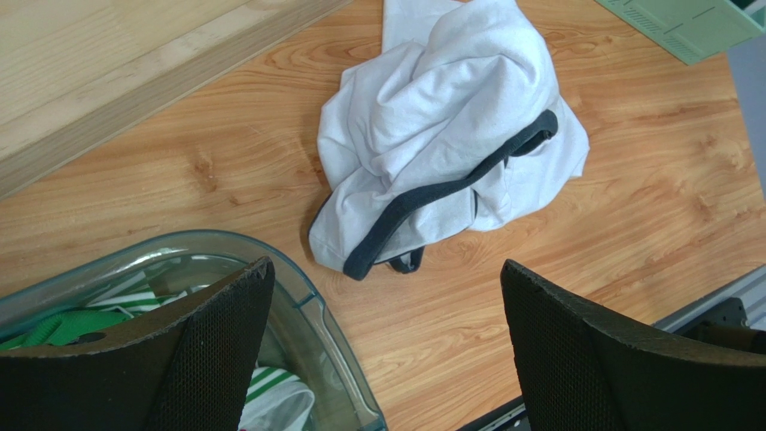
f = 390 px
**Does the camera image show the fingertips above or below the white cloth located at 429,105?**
below

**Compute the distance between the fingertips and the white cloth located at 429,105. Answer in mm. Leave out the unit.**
158

